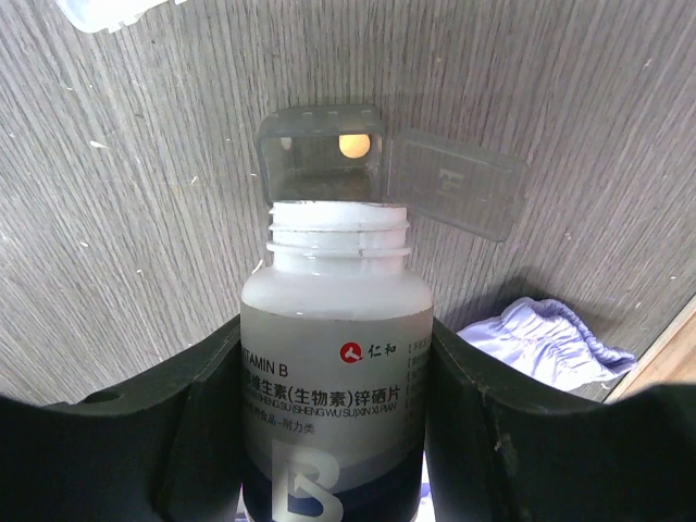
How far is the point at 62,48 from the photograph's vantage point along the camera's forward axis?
121 mm

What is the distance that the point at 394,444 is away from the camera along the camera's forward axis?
99 millimetres

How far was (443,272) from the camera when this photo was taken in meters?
0.197

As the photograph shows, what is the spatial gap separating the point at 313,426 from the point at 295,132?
0.280ft

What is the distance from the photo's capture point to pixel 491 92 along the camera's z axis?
0.453 ft

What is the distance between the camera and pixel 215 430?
9.5 cm

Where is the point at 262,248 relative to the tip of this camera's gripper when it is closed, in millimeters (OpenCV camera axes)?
(-31, -25, 31)

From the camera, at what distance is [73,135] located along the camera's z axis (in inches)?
5.51

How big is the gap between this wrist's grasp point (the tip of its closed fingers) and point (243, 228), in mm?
55

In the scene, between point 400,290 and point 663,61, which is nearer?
point 400,290

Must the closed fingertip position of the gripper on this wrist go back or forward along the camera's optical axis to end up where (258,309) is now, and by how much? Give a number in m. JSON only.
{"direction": "back", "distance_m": 0.052}

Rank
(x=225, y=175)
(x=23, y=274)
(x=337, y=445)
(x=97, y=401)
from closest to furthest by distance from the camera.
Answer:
(x=97, y=401)
(x=337, y=445)
(x=225, y=175)
(x=23, y=274)

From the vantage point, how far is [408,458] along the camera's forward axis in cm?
10.4

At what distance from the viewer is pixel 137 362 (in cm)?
23.4

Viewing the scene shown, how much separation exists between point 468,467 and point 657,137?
0.145 metres

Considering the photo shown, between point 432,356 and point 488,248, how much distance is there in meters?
0.096

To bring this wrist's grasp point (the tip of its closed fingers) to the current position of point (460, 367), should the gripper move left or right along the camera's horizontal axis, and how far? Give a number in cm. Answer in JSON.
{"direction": "right", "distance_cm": 2.7}

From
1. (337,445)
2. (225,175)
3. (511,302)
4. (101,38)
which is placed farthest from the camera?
(511,302)

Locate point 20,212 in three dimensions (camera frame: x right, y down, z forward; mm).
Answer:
(-122, -20, 160)

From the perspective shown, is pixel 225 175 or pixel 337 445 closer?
pixel 337 445

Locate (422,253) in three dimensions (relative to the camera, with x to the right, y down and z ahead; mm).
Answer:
(35, -5, 188)

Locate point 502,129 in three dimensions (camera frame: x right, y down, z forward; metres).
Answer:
(0.056, -0.047, 0.147)

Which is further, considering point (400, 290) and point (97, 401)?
point (400, 290)

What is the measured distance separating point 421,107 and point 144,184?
0.102 metres

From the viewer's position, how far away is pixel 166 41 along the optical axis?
12.2 centimetres

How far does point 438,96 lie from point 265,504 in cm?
12.8
